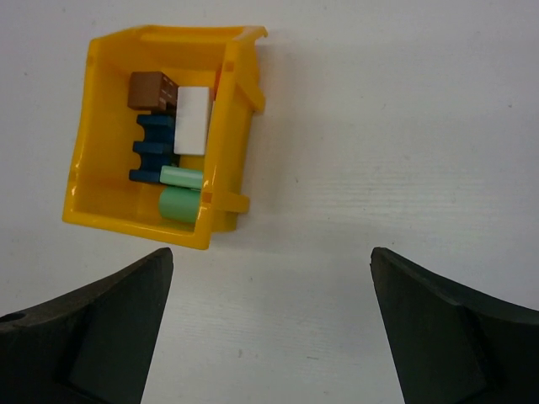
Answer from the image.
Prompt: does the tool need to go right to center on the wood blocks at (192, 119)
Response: No.

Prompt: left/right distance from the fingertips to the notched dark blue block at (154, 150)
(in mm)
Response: Around 103 mm left.

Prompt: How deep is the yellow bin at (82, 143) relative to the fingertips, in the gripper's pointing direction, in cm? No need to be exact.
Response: 12 cm forward.

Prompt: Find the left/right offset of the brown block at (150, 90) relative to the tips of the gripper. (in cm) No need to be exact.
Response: 10 cm left to line up with the brown block at (150, 90).

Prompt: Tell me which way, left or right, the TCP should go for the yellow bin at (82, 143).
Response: Left!

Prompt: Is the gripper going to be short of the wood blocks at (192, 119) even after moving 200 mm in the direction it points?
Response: No.

